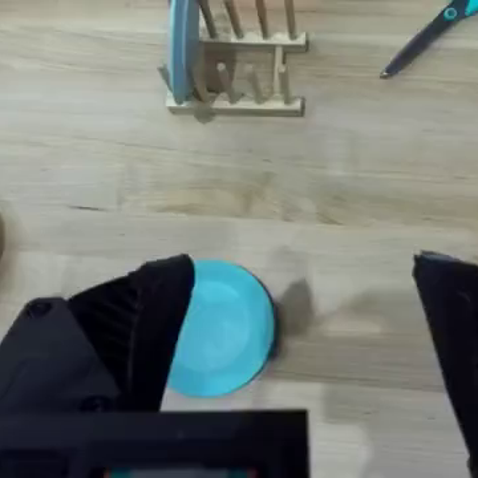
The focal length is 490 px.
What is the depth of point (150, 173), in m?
0.453
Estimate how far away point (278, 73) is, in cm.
44.8
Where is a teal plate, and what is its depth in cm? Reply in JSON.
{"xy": [218, 327], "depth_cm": 41.5}
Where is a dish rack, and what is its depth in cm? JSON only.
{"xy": [242, 67], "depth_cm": 46.5}
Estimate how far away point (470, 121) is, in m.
0.450
